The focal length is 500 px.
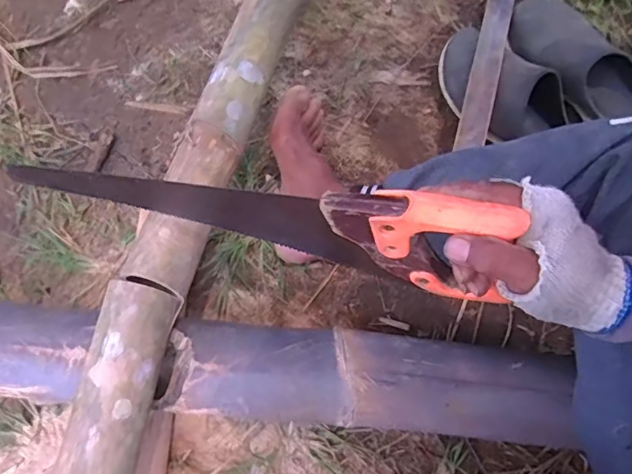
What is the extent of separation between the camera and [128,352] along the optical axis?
0.449m

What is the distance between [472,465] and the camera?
0.574m

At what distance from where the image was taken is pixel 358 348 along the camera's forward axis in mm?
509

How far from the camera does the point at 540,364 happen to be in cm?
51.7

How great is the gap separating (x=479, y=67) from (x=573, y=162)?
9.44 inches

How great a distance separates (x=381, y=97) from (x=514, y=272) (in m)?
0.466

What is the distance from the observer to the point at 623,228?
0.464 meters

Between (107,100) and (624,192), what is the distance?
70.2 cm

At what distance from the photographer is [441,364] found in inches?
19.91

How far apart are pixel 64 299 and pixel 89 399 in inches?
11.82

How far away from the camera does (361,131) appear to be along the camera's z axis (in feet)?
2.355

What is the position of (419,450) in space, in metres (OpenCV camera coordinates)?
(0.121, 0.251, 0.583)

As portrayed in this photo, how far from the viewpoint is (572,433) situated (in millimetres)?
504

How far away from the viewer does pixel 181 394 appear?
1.590 ft

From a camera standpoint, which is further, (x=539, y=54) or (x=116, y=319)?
(x=539, y=54)

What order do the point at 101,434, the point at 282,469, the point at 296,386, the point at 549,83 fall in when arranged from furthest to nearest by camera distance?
the point at 549,83, the point at 282,469, the point at 296,386, the point at 101,434

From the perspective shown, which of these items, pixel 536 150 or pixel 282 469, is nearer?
pixel 536 150

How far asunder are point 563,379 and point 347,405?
0.716 ft

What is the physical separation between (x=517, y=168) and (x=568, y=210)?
0.626 ft

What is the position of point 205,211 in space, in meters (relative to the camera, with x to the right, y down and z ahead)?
(-0.094, -0.022, 0.431)

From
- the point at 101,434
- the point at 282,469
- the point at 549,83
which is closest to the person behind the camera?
the point at 101,434

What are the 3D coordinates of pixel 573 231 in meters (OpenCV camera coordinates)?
(0.170, -0.003, 0.335)

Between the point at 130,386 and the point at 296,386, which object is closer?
the point at 130,386
